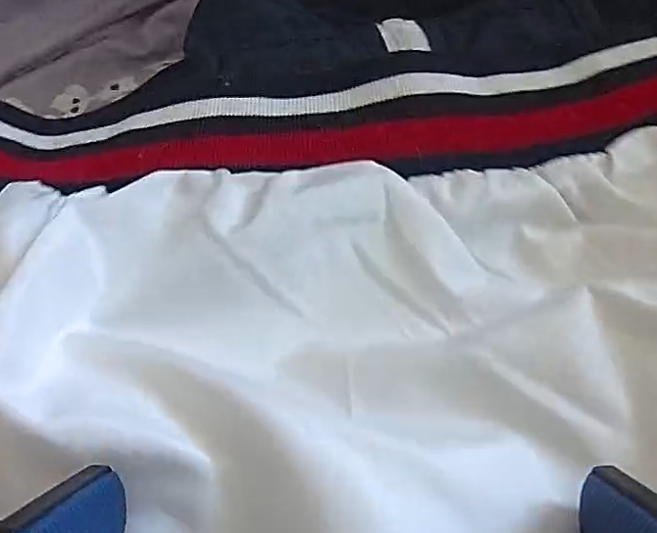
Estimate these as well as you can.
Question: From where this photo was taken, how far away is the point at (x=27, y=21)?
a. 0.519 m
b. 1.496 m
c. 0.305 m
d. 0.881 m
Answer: c

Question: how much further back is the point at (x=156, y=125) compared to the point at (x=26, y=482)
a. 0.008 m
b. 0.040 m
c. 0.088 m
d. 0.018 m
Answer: c

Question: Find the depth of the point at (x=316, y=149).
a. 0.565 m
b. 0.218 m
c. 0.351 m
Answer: b

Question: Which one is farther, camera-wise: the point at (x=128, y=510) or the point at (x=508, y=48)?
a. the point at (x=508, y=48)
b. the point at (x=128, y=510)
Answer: a

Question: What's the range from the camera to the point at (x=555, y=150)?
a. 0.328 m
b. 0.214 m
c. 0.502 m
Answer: b

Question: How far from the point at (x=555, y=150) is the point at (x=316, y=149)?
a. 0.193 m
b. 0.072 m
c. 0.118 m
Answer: b

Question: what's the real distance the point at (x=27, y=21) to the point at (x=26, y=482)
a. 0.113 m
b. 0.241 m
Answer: b

